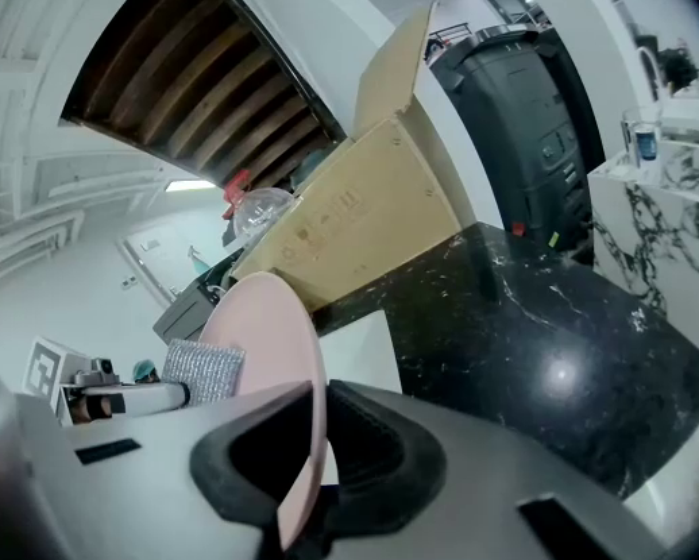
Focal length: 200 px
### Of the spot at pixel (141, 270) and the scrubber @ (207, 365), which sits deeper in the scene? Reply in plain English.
The spot at pixel (141, 270) is more distant.

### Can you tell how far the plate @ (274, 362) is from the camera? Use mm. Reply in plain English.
About 144 mm.

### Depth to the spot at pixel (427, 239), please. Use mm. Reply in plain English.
Depth: 460 mm.

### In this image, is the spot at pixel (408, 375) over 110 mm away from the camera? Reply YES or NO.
YES

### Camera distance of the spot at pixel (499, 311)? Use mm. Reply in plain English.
Roughly 239 mm from the viewpoint.

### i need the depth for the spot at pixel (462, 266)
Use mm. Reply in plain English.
The camera is 358 mm from the spot at pixel (462, 266).

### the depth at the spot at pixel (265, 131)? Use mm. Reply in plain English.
I'd estimate 1589 mm.

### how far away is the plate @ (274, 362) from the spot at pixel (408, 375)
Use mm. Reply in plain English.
roughly 177 mm

